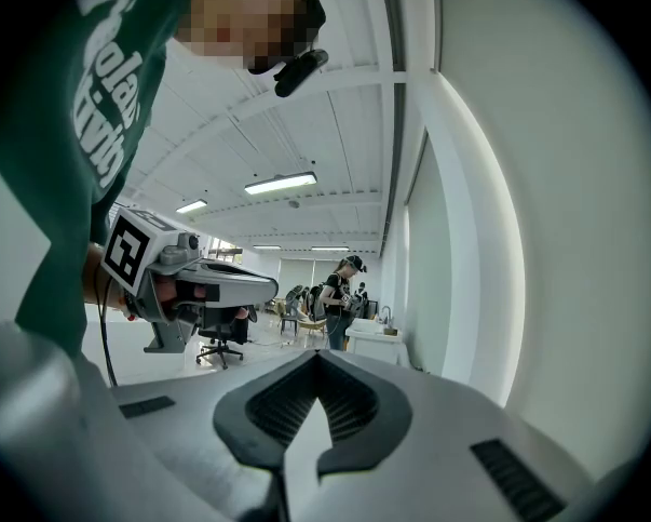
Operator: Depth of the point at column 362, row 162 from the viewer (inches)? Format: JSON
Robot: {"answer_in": 80.0}
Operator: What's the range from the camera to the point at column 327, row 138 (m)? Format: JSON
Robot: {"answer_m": 1.692}
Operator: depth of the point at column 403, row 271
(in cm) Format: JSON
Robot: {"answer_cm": 211.8}
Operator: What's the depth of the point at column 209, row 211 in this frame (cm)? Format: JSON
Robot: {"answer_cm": 350.4}
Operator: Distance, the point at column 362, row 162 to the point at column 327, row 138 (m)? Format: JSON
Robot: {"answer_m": 0.594}
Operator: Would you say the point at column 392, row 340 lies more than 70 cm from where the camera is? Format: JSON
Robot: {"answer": true}
